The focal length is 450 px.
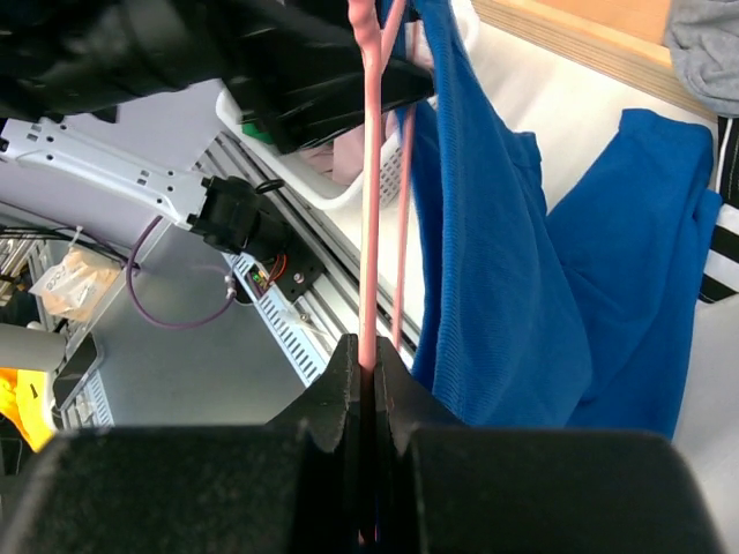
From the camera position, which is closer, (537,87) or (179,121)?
(537,87)

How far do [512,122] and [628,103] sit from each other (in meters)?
0.120

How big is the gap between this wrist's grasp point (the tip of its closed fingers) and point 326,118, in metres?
0.130

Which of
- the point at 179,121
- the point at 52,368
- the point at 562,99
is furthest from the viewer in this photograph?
the point at 52,368

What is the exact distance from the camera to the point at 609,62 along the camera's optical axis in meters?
0.459

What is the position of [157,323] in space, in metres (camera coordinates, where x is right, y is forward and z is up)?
(-0.369, 0.766, -0.071)

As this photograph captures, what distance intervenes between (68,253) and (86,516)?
3.171 feet

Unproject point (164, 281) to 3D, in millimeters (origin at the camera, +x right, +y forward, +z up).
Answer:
(-369, 791, 2)

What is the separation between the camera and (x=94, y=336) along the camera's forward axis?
2.808ft

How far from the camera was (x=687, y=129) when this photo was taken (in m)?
0.394

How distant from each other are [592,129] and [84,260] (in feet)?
2.789

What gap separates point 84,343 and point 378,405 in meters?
0.958

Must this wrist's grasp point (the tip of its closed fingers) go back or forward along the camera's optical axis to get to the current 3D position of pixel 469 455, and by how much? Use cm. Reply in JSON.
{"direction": "back", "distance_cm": 11.7}

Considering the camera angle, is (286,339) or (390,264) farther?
(286,339)

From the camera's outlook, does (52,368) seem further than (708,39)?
Yes

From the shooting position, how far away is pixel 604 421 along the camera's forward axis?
0.385 m

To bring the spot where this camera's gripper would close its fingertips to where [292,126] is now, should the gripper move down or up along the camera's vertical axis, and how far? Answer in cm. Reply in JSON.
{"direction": "up", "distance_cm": 9.8}

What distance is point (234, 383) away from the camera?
2.081 ft

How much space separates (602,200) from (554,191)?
0.184 feet

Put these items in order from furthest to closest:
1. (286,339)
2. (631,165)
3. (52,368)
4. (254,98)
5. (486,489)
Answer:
(52,368) > (286,339) > (631,165) > (254,98) > (486,489)

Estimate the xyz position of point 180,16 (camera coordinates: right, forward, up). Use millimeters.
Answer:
(-85, 197, 117)

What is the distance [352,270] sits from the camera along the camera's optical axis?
58.5cm

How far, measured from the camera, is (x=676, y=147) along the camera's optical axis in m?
0.393

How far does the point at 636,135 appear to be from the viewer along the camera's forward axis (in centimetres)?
42.5

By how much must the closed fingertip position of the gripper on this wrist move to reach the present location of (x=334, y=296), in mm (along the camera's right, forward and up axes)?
(-50, 437, 1)

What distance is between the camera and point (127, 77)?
8.80 inches

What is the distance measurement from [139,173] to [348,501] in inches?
21.13
